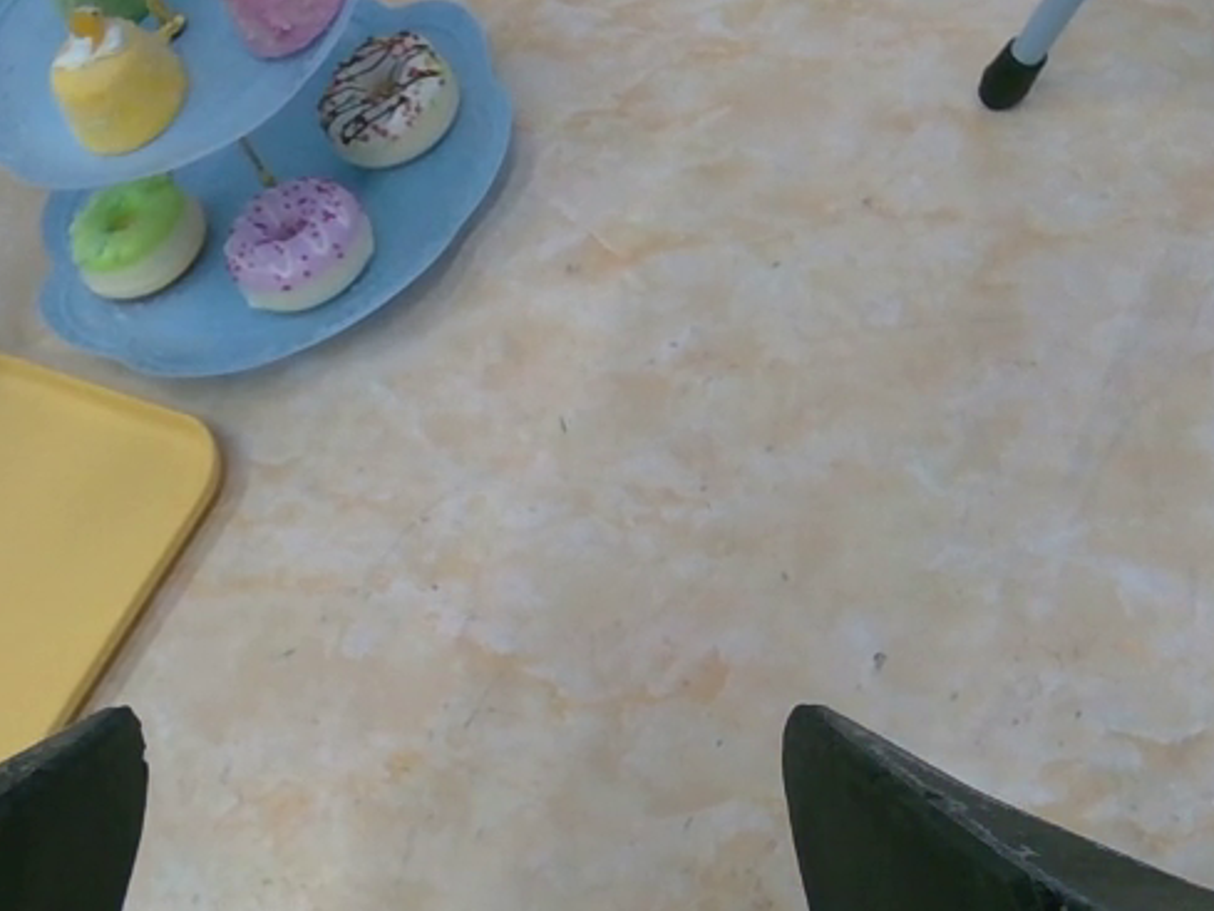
Hit the purple donut from its right side, as seen in the image: would it move toward the picture's middle?
[A] no
[B] yes
Answer: [A] no
If the purple donut were nudged away from the picture's centre line, which way would it travel, right or left?
[A] right
[B] left
Answer: [B] left
Suppose two copies of the yellow pastry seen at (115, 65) slid sideways at the same speed in opposite directions. Which way, right or left, is the one that exits the photo first going?
[A] right
[B] left
Answer: [B] left
Printing this photo line by line beginning at the top, would the yellow pastry start printing later than the purple donut?
[A] no
[B] yes
Answer: [A] no
